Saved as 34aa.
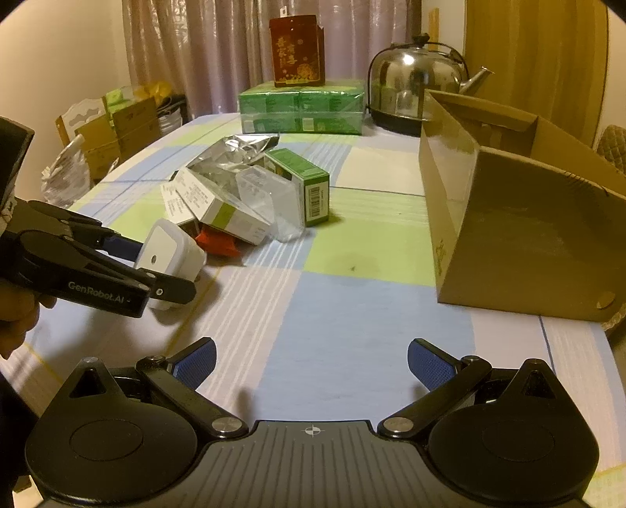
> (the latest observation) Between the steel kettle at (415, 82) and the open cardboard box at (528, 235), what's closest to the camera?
open cardboard box
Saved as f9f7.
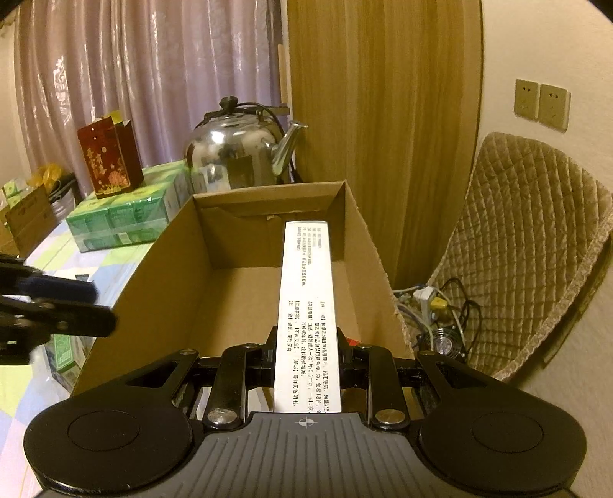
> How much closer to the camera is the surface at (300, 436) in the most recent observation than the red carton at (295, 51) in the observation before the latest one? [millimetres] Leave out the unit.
432
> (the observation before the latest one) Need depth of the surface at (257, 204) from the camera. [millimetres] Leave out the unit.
288
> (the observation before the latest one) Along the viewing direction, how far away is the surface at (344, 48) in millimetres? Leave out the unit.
1173
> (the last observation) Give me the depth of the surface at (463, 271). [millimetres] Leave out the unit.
662
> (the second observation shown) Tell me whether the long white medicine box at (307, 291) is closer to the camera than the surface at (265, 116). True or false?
True
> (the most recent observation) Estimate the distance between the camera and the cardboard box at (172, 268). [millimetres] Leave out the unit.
300
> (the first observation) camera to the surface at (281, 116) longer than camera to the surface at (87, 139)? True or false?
False
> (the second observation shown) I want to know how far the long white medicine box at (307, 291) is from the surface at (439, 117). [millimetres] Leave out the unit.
700
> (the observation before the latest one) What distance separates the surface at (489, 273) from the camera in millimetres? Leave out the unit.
188
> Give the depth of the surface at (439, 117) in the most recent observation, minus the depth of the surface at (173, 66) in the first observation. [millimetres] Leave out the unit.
-730
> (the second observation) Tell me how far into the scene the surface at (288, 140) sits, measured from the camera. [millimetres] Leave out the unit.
472
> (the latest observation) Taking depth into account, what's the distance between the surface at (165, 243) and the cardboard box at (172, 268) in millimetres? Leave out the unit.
30
